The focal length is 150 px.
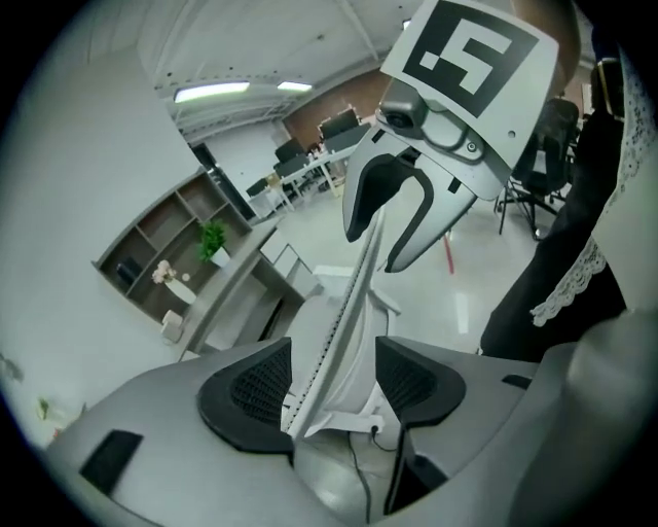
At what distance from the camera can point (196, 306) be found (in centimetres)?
67.5

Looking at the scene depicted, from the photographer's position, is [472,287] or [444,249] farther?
[444,249]

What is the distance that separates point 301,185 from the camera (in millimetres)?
4243

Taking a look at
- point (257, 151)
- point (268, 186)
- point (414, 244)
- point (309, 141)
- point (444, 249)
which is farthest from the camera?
point (309, 141)

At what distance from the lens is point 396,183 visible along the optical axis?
0.473 ft

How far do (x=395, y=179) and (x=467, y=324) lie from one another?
0.965 m

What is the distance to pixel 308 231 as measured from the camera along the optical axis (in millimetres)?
2404

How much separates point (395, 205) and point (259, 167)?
4.137 metres

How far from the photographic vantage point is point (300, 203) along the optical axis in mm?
3701

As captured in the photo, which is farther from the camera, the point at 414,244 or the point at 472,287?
the point at 472,287

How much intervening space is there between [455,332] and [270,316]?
46.36 inches

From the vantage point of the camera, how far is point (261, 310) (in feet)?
3.630

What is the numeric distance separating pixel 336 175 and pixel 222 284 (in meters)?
2.809

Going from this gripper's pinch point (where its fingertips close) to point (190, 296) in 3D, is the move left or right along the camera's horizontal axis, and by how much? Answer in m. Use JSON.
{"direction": "left", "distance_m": 0.847}

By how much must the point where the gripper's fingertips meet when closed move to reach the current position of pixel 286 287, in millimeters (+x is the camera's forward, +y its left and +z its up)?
(998, 339, -134)

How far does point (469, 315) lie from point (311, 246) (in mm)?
1803

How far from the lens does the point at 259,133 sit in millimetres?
3797

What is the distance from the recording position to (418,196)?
179.4cm

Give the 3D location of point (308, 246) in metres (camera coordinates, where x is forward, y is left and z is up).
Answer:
(2.077, 0.304, 0.213)

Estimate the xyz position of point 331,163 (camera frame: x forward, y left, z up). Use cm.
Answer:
(254.6, -0.1, 180.2)

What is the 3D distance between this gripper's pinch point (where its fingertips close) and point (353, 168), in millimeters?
140

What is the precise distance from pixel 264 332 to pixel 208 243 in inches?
28.72

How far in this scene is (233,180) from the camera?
3.373 m

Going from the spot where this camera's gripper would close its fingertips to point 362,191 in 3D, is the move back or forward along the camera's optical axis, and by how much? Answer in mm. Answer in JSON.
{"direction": "forward", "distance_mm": 21}

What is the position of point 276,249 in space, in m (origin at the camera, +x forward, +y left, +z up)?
(0.968, 0.357, 0.082)

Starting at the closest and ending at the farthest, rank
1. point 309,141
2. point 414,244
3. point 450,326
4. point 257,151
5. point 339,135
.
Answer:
point 414,244
point 450,326
point 339,135
point 257,151
point 309,141

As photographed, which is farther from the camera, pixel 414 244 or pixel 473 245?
pixel 473 245
